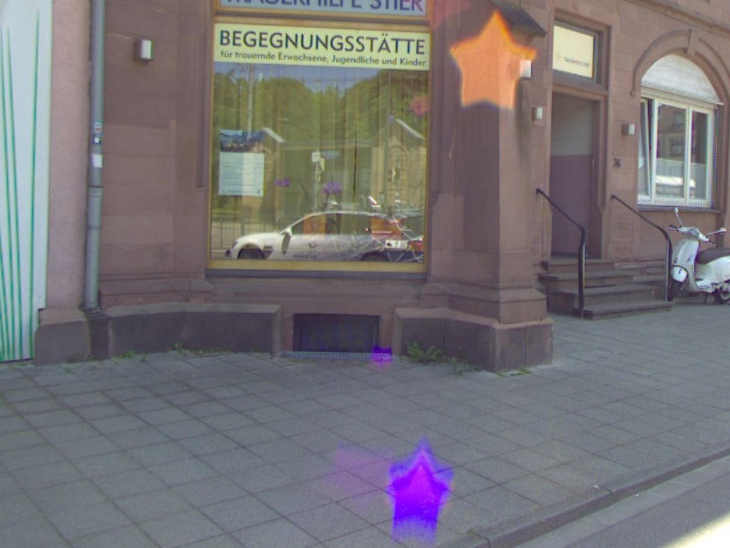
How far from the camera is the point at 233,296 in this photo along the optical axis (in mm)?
7121

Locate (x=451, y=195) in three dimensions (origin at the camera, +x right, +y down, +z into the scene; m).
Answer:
(0.81, -0.71, 7.20)

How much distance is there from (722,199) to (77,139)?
11.4 m

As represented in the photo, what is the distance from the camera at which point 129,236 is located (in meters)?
6.81

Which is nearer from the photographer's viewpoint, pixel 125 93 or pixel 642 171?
pixel 125 93

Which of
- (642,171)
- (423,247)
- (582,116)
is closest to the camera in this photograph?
(423,247)

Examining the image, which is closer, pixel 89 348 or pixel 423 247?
pixel 89 348

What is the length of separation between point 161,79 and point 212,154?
1000mm

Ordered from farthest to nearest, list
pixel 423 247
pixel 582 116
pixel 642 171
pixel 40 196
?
pixel 642 171 > pixel 582 116 > pixel 423 247 > pixel 40 196

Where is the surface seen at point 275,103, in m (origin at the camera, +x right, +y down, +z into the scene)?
(-0.90, -1.65, 7.73)

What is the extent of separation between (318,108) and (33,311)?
10.5 feet

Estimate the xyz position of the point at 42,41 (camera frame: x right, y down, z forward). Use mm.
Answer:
(-2576, -1785, 6190)

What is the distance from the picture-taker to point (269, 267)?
739 centimetres

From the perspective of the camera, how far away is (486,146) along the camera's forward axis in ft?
22.6

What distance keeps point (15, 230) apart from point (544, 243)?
6.61 metres

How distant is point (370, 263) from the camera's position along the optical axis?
7499 millimetres

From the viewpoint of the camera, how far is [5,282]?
6206 mm

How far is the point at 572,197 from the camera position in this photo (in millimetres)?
11680

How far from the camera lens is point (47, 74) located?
6229mm

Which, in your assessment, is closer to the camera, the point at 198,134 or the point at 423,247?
the point at 198,134

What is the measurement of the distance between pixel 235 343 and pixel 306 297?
74 cm

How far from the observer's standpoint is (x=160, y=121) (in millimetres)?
6895

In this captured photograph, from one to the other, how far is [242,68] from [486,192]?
274 cm
